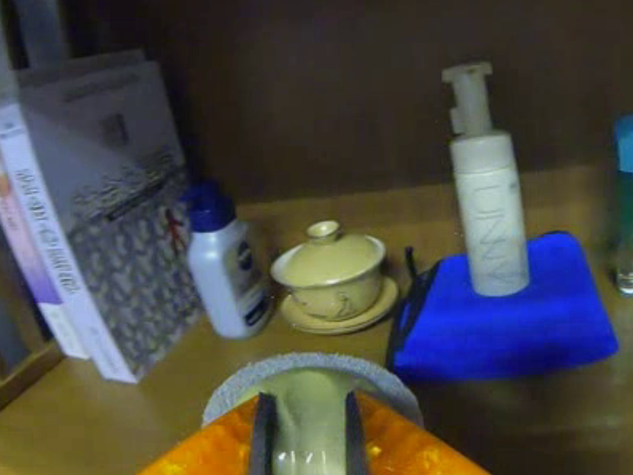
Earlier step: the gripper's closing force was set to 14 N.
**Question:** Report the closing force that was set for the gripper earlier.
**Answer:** 14 N

**Question:** What's the depth to the saucer at [346, 325]?
**Answer:** 372 millimetres.

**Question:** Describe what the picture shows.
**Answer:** An orange-fingered gripper faces a wooden shelf holding books, bottles, a lidded cup on a saucer, and a blue fabric item.

**Question:** Range to pixel [204, 361]?
**Answer:** 385 millimetres.

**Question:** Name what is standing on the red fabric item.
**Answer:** The fabric is blue; a white bottle is on it.

**Question:** Range to the blue cap at [206, 208]?
**Answer:** 367 millimetres.

**Question:** Depth of the white pump bottle at [487, 198] from the viewer?
**Answer:** 341 millimetres.

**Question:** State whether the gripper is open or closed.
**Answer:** The gripper is partly open, with a gap between its fingers.

